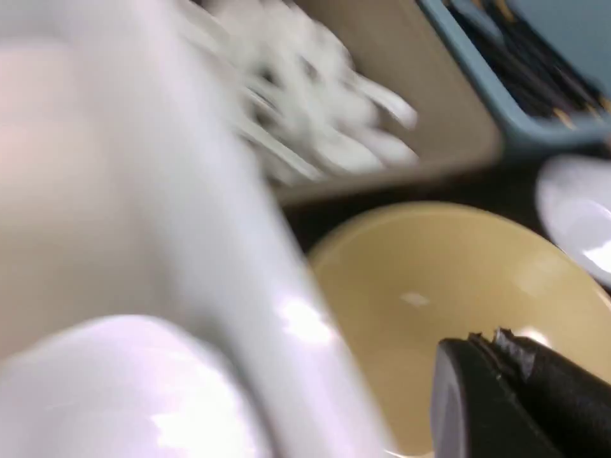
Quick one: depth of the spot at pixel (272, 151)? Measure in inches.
about 16.3 inches

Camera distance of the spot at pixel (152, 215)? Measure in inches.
about 14.6 inches

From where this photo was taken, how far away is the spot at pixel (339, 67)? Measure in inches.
about 19.7 inches

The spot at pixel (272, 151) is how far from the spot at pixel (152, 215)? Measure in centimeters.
about 10.0 centimeters

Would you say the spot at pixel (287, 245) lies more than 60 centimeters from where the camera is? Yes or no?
no

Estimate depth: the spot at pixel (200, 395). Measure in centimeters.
about 26.1 centimeters

